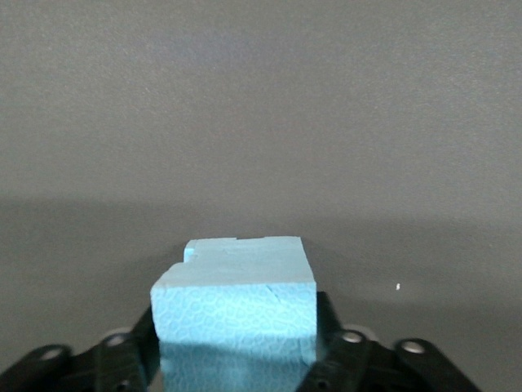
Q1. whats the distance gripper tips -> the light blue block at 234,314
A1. about 51 mm

